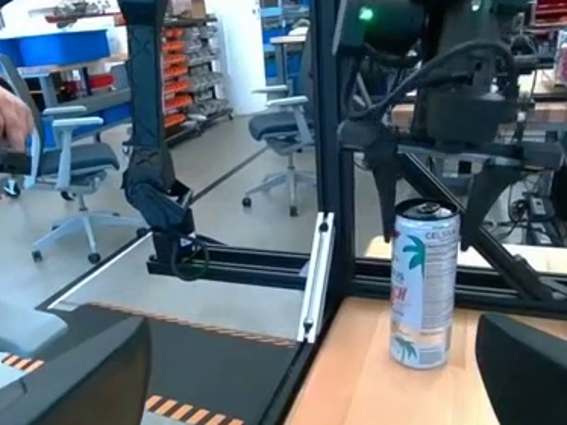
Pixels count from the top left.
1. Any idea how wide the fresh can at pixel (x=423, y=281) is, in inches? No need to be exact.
2 in or so.
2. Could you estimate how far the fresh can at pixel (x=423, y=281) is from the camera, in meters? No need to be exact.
About 0.43 m from the camera.
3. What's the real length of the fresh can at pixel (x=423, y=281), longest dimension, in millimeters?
I make the fresh can at pixel (x=423, y=281) about 161 mm.
